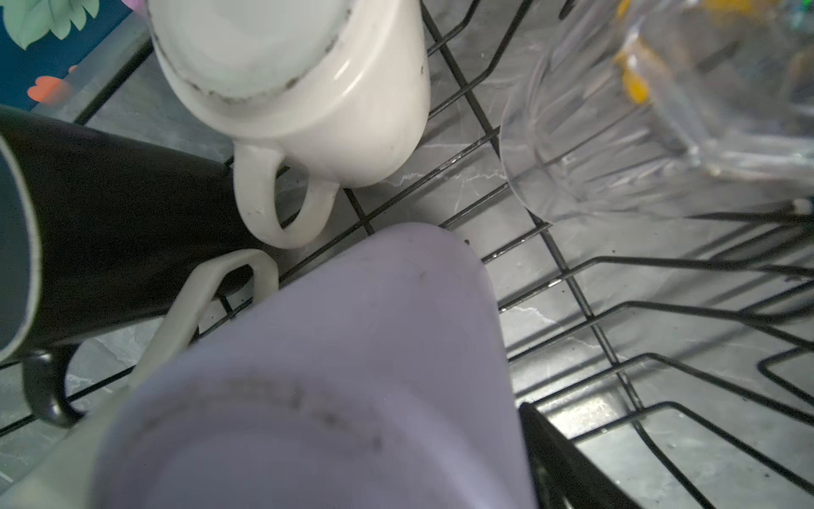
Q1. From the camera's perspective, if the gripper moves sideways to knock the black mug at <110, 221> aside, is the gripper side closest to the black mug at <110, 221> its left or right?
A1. Left

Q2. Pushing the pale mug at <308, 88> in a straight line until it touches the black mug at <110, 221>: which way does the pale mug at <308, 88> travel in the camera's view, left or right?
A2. Left

